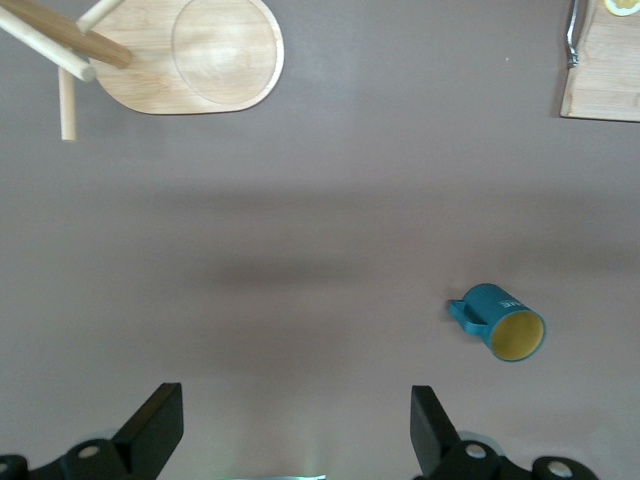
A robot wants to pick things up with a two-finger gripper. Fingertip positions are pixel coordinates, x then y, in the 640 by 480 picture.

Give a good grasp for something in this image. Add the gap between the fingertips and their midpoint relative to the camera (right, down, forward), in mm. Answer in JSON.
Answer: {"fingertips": [[474, 339], [519, 295]], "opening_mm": 90, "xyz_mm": [250, 105, 557]}

